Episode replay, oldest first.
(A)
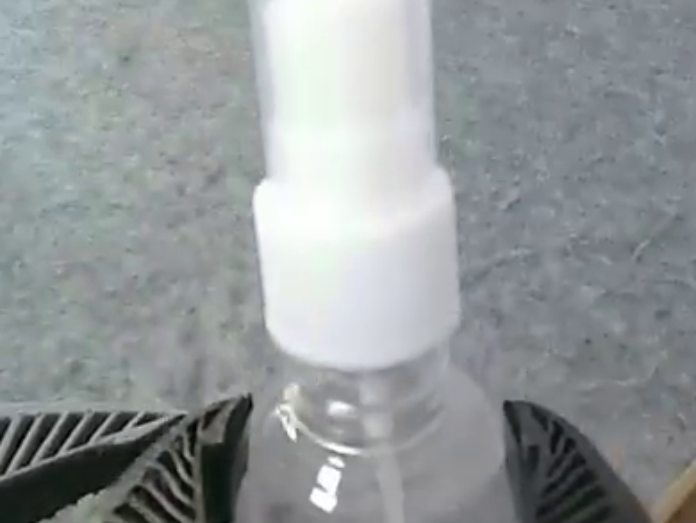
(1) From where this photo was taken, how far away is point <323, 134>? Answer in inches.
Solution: 3.2
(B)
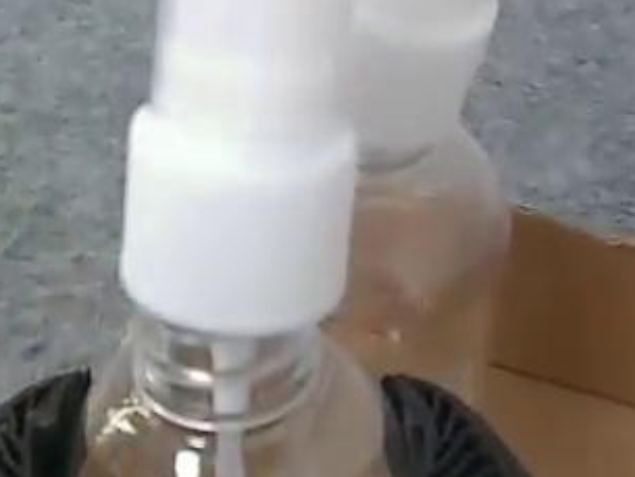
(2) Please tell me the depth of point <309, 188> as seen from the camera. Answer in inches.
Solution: 3.4
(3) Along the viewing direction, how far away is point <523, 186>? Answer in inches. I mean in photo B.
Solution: 10.9
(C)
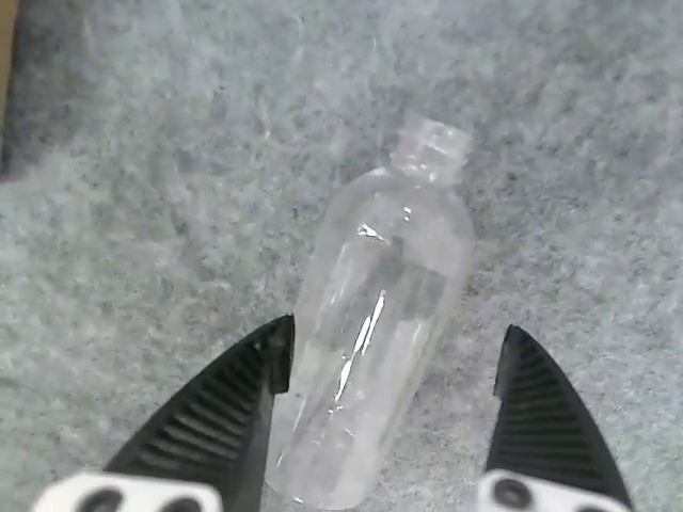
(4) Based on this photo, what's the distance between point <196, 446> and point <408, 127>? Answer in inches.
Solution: 4.1
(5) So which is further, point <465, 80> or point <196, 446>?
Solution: point <465, 80>
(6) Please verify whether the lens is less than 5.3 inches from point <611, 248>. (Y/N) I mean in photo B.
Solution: N
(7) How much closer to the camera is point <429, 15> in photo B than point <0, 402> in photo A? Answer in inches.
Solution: 8.8
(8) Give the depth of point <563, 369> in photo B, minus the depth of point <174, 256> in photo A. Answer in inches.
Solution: -5.6
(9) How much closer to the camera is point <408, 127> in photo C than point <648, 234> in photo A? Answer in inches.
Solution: 7.8
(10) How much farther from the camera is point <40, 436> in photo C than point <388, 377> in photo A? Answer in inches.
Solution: 3.1
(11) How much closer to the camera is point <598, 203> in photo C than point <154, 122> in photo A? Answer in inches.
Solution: 9.9
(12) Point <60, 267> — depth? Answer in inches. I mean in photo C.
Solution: 6.0
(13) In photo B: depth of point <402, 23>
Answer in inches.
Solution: 4.2
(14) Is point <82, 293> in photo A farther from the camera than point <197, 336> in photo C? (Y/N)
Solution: Y
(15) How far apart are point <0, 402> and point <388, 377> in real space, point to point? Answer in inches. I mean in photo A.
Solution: 11.1
